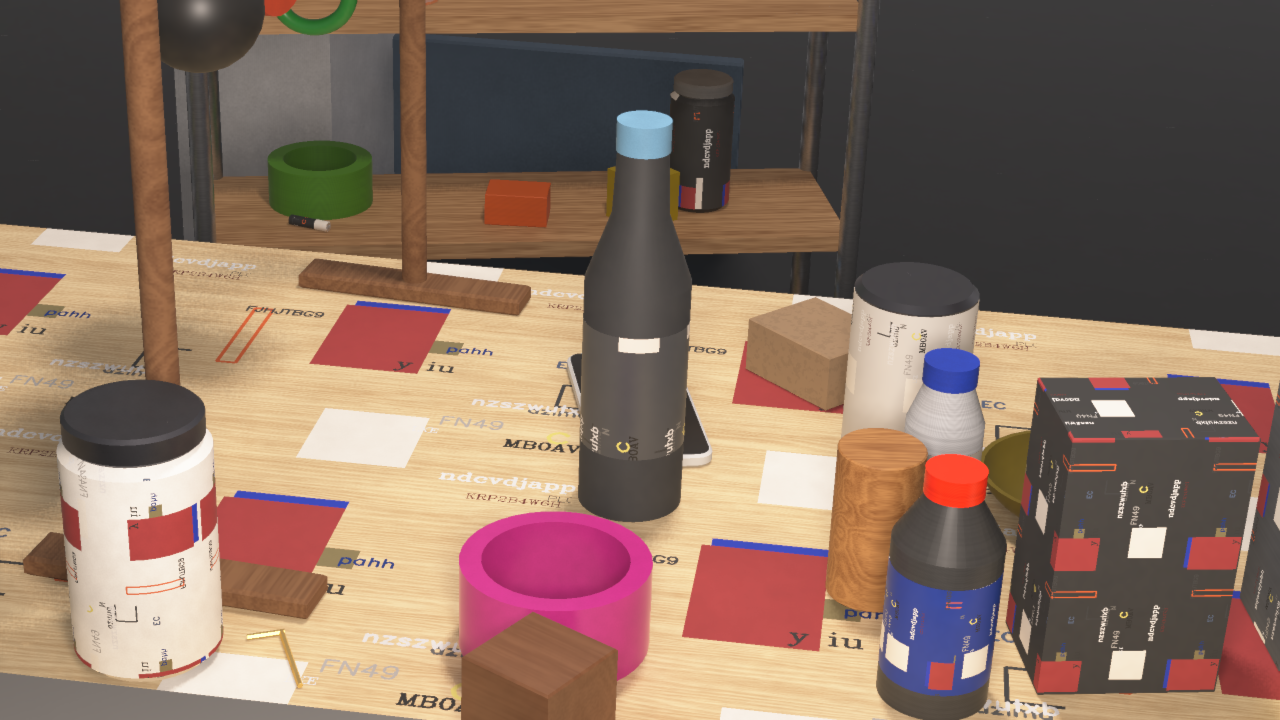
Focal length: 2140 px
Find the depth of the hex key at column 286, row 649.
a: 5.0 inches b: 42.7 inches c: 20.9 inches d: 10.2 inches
b

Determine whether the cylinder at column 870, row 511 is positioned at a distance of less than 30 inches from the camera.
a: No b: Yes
a

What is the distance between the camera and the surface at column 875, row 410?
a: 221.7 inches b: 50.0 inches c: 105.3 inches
b

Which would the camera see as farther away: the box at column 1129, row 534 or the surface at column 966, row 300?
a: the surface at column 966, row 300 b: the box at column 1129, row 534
a

